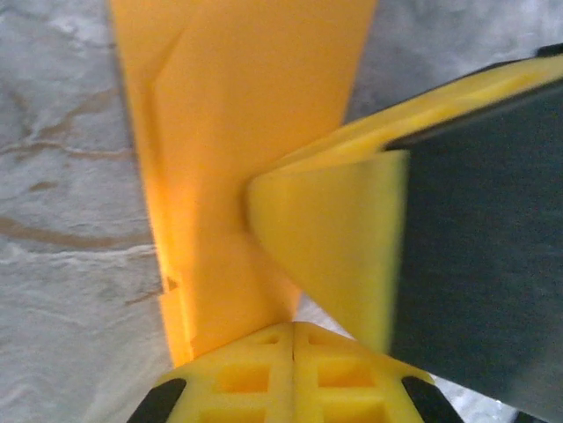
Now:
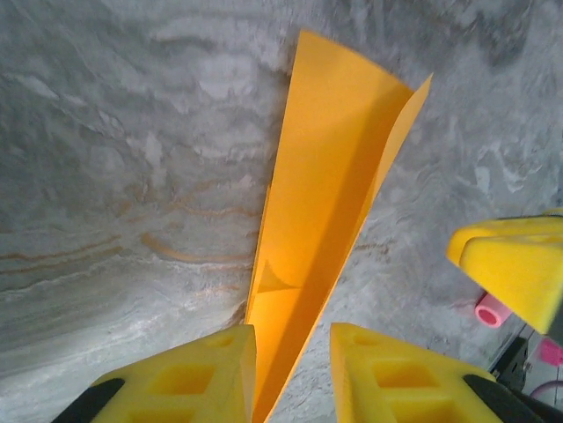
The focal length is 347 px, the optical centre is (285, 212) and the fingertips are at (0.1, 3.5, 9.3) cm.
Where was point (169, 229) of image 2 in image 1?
[36, 193]
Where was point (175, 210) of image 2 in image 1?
[42, 154]
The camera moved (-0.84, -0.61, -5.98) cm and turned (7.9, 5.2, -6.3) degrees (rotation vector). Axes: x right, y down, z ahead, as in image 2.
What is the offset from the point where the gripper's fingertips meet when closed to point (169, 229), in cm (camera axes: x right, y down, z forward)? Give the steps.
Same point in image 1: (36, 193)
Lens distortion: small
Corrected for the turn = (36, 193) rotated by (-7.9, -5.2, 6.3) degrees = (-13, 210)
Shift in x = -13 − 169 = -182 px
Pixels from centre = -13 − 285 = -298 px
Depth = (focal length × move right − pixels from centre × move ahead) / shift = (347 × (-0.84) − (-298) × (-5.98)) / (-182) = (-291.48 − 1782.04) / (-182) = -2073.52 / (-182) = 11.4 cm
Right of the camera = (x − centre x) × depth / focal length = (169 − 285) × 11.4 / 347 = -3.8 cm
Down from the camera = (y − centre y) × depth / focal length = (229 − 212) × 11.4 / 347 = 0.6 cm
Offset = (right, down, depth) − fingertips = (-3.8, 0.6, 11.4) − (0.1, 3.5, 9.3) = (-3.9, -2.9, 2.1) cm
Would closing now pinch that exact spot? no
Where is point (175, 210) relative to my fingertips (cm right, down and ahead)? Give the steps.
Same point in image 1: (42, 154)
Lens distortion: small
Corrected for the turn = (42, 154) rotated by (-7.9, -5.2, 6.3) degrees = (3, 171)
Shift in x = 3 − 175 = -172 px
Pixels from centre = 3 − 285 = -282 px
Depth = (focal length × move right − pixels from centre × move ahead) / shift = (347 × (-0.84) − (-282) × (-5.98)) / (-172) = (-291.48 − 1686.36) / (-172) = -1977.84 / (-172) = 11.5 cm
Right of the camera = (x − centre x) × depth / focal length = (175 − 285) × 11.5 / 347 = -3.6 cm
Down from the camera = (y − centre y) × depth / focal length = (210 − 212) × 11.5 / 347 = -0.1 cm
Offset = (right, down, depth) − fingertips = (-3.6, -0.1, 11.5) − (0.1, 3.5, 9.3) = (-3.7, -3.6, 2.2) cm
Would closing now pinch that exact spot? no
